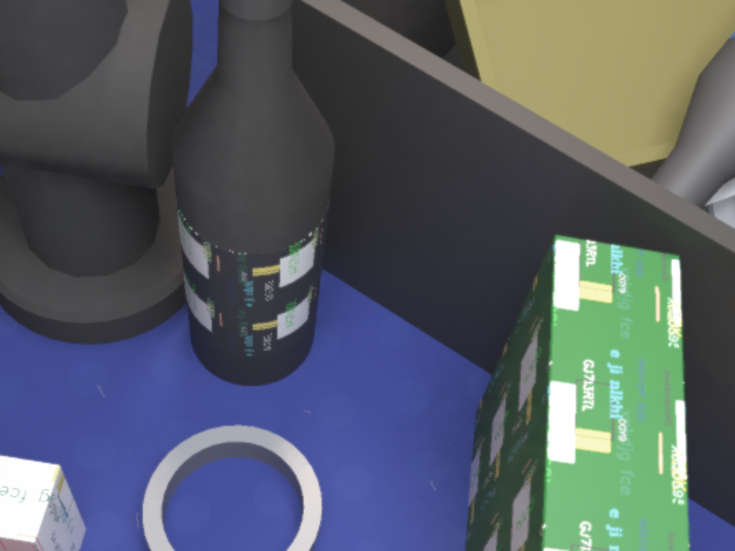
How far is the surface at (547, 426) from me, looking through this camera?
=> 43.1 centimetres
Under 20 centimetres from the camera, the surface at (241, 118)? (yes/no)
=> No
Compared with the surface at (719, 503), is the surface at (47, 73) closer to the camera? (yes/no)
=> Yes
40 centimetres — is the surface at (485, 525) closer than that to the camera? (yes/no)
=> No
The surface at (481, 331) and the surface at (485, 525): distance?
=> 13.2 centimetres
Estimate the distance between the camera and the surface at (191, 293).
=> 58.6 centimetres
